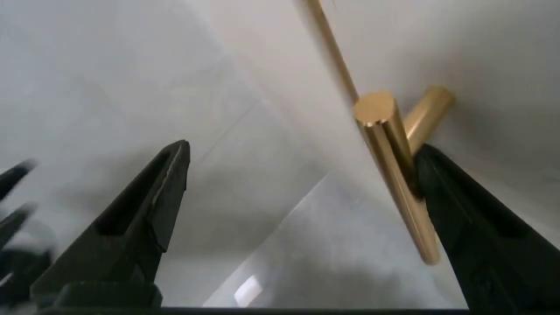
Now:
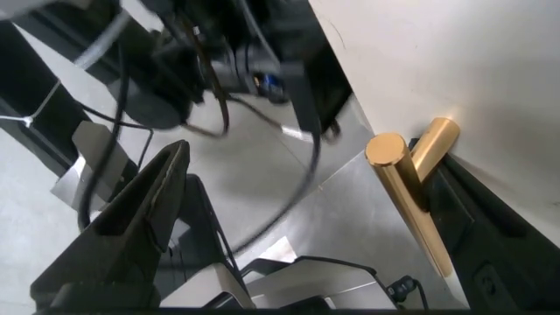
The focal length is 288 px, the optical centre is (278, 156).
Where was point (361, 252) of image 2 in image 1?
[327, 293]
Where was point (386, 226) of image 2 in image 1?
[348, 262]
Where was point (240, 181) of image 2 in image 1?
[193, 236]
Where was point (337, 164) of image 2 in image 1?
[292, 204]
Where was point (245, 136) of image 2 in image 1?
[192, 190]
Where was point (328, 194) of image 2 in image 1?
[288, 235]
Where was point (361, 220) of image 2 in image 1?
[323, 259]
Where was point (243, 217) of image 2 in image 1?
[203, 272]
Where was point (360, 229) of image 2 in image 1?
[323, 268]
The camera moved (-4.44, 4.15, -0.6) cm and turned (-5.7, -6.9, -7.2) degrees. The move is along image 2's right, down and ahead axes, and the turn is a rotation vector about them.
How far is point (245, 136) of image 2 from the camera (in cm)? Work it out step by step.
Same point in image 1: (192, 190)
Lens distortion: small
Without the rotation = (192, 190) rotated by (5.7, 6.9, 7.2) degrees = (227, 152)
Disparity in x = 227 - 245 = -18 px
Pixels from centre = 227 - 278 = -51 px
Depth = (focal length * move right - pixels from centre * move ahead) / disparity = (288 * (-4.44) - (-51) * (-0.6)) / (-18) = (-1278.72 - 30.6) / (-18) = -1309.32 / (-18) = 72.7 cm
